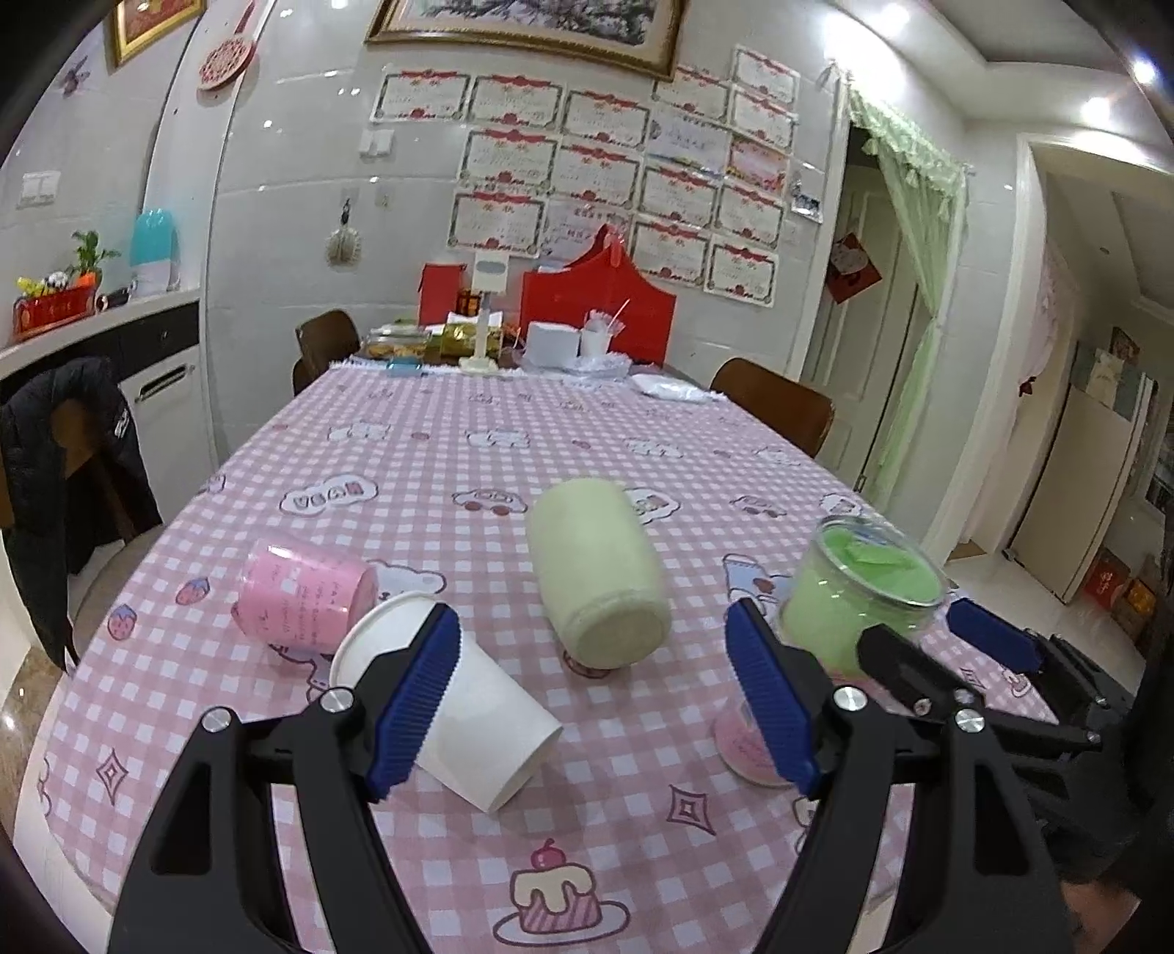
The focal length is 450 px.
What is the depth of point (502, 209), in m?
1.111
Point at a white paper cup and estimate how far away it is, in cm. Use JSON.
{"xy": [491, 737], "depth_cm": 15.0}
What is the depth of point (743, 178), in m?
1.186
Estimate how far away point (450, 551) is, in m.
0.334
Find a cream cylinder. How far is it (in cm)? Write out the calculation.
Location: (596, 564)
Edges: (540, 592), (657, 553)
Size in the image = √((657 − 540)² + (592 − 553)²) = 123 px
True size ≈ 7.1 cm
Distance = focal length × true size ÷ size in the image = 450 × 7.1 ÷ 123 = 26.0 cm
